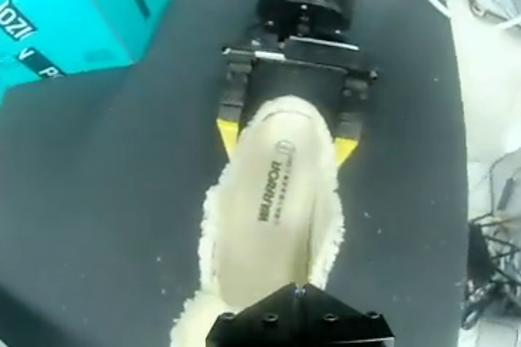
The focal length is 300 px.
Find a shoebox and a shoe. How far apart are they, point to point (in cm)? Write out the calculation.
Shoebox: pixel (76, 4), depth ~ 19.3 cm
Shoe: pixel (271, 223), depth ~ 24.4 cm
Gap across the image ~ 27.9 cm
Depth gap = 24.4 - 19.3 = 5.1 cm
Distance = sqrt(gap across the image**2 + depth gap**2) = sqrt(27.9**2 + 5.1**2) = 28.4 cm
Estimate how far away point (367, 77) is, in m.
0.241
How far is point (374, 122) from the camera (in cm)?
29.4
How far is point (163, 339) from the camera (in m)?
0.232
